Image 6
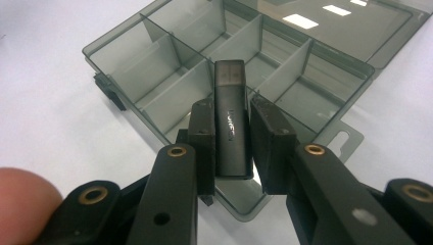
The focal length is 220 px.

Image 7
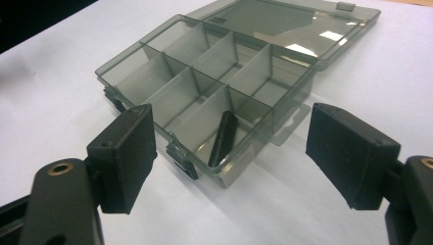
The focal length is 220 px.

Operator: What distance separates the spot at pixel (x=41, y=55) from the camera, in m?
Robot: 0.400 meters
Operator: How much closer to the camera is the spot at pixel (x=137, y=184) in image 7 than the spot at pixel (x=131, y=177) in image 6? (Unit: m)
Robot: 0.090 meters
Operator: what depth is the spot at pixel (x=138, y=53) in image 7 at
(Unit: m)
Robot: 0.270 meters
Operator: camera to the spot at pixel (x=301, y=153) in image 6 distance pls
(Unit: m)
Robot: 0.072 meters
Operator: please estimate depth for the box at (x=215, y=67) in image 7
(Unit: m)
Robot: 0.240 meters
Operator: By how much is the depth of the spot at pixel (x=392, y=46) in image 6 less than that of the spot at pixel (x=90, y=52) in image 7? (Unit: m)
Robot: 0.167 meters
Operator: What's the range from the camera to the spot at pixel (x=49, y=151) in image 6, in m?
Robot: 0.196 meters
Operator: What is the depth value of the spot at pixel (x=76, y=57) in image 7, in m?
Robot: 0.366 meters
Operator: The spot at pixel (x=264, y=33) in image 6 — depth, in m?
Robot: 0.213 meters
